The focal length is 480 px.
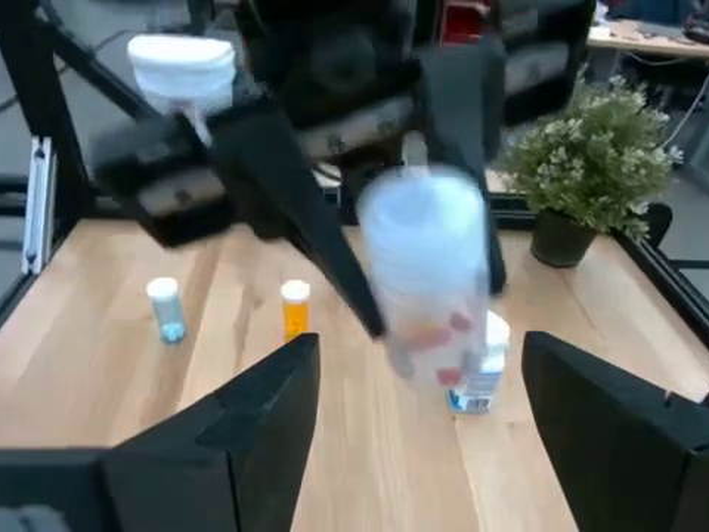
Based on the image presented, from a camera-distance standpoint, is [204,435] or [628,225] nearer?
[204,435]

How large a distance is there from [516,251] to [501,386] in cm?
23.3

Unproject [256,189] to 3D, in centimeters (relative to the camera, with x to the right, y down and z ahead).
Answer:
(-3.2, -2.5, 16.0)

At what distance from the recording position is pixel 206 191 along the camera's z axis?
7.05 inches

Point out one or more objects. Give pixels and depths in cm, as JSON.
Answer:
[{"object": "bottle", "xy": [424, 274], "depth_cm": 11.3}]

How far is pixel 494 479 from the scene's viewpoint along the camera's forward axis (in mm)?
367

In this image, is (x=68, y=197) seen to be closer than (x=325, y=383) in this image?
No

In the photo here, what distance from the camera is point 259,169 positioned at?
0.15 meters

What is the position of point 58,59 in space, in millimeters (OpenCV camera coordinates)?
(-314, -219, 517)

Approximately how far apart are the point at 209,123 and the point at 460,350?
10.8cm

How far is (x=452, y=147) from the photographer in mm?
150

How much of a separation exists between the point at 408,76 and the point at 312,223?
67 millimetres

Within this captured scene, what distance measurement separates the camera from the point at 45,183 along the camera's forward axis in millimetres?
546

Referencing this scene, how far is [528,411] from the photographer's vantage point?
0.42m

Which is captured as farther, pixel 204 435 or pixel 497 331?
pixel 497 331

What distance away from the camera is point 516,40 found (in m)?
0.17

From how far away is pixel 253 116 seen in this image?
0.507ft

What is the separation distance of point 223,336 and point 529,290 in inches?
13.69
